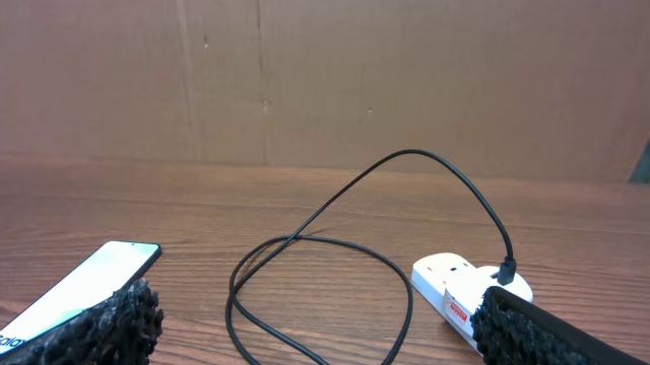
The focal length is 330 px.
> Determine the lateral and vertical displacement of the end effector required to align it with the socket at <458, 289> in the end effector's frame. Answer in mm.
right 116; down 131
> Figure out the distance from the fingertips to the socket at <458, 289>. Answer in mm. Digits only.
229
